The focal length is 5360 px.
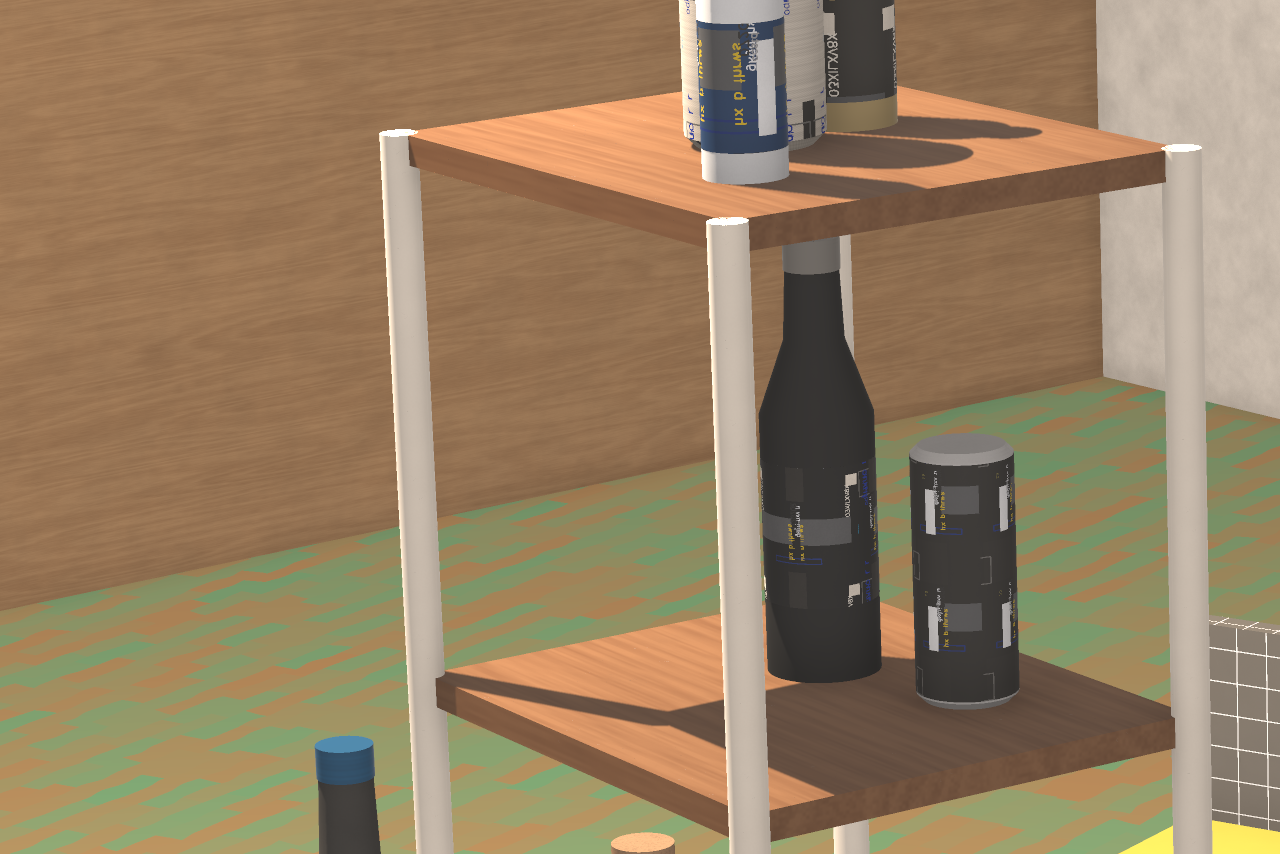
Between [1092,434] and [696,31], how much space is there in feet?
15.24

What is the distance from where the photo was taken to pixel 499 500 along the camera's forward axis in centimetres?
701.7

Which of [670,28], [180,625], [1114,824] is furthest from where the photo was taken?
[670,28]

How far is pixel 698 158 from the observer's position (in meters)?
2.66

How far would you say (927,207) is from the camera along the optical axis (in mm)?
2565

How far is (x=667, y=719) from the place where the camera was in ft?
8.97

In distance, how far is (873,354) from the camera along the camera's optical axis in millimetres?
7348

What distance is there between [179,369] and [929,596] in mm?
4040

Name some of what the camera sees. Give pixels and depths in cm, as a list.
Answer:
- bottle (818, 486): 276.3 cm

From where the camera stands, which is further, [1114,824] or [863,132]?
[1114,824]

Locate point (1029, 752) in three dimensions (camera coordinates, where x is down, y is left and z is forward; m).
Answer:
(0.161, -0.193, 2.657)

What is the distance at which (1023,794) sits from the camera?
570.5 centimetres

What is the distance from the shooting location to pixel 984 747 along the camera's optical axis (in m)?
2.67

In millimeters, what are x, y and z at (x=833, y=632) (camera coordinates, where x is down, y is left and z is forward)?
(107, -100, 2782)

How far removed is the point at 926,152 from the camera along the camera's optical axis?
2.65 meters

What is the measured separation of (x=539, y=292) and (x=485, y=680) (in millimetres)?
4192

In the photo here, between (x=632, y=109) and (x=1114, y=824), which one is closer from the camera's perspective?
(x=632, y=109)

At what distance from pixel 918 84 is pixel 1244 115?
0.44 metres
